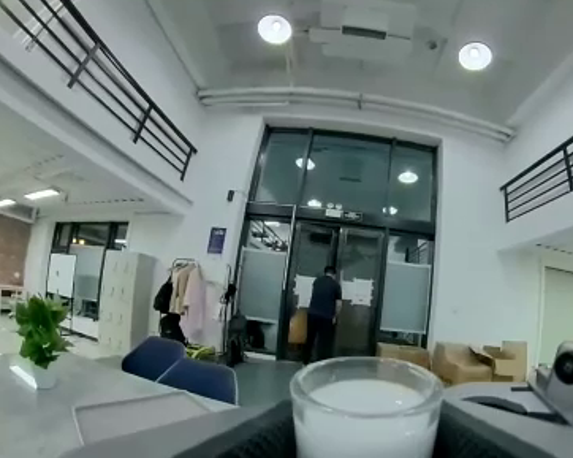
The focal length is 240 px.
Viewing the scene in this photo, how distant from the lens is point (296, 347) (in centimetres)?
385.0

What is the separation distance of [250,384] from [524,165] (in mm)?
5718

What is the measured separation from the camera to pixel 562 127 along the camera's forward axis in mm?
2104

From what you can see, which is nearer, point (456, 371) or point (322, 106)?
point (456, 371)

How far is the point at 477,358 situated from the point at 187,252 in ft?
16.67

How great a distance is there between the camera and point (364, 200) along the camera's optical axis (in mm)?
4428

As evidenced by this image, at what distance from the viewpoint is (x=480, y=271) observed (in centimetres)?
322.2

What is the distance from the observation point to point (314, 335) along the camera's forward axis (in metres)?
3.83

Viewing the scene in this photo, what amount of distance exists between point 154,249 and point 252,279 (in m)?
2.03

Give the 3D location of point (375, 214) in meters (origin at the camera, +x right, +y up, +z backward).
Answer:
(1.594, 0.305, -4.203)

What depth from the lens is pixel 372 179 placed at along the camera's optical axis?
14.885ft

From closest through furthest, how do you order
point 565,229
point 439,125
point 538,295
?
point 565,229
point 538,295
point 439,125

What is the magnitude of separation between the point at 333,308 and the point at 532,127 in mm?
5018

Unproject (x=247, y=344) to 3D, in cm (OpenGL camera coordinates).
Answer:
(-77.6, -199.7, -403.7)

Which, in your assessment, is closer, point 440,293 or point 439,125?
point 440,293

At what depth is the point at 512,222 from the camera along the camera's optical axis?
3.05m

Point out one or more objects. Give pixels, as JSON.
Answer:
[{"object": "cup", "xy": [364, 444]}]

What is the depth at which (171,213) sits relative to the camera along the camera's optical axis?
470.0cm
